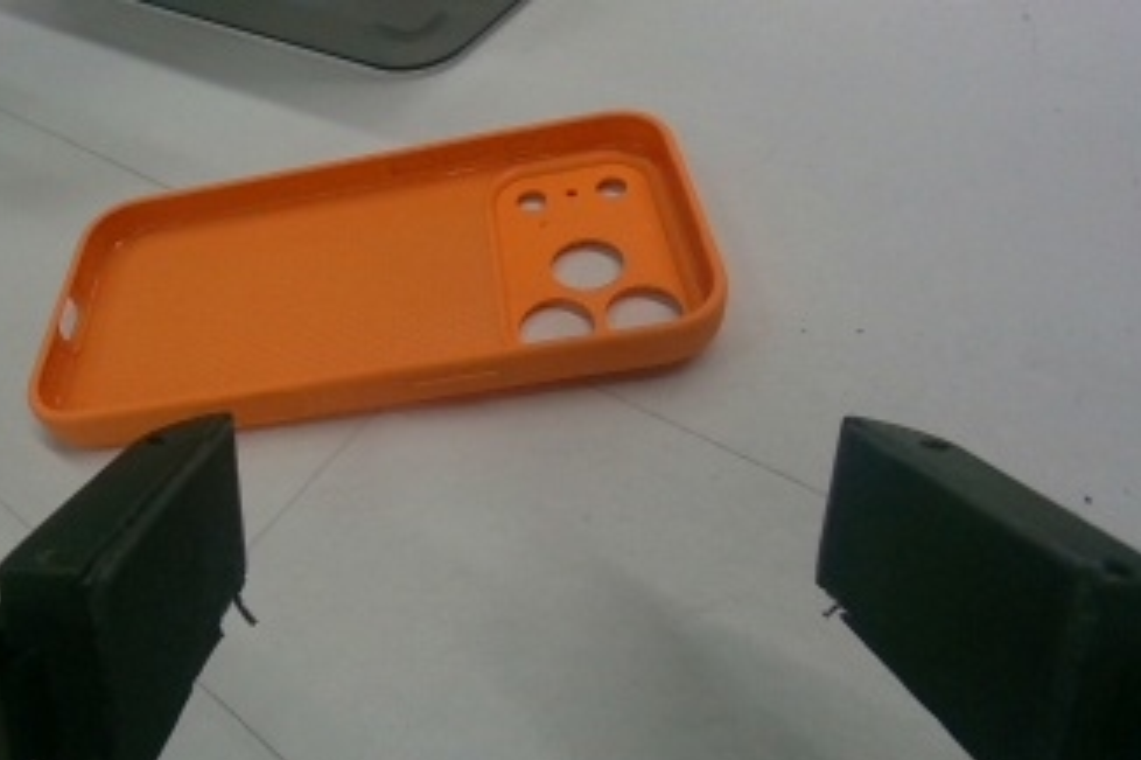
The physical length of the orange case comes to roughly 15.5cm.
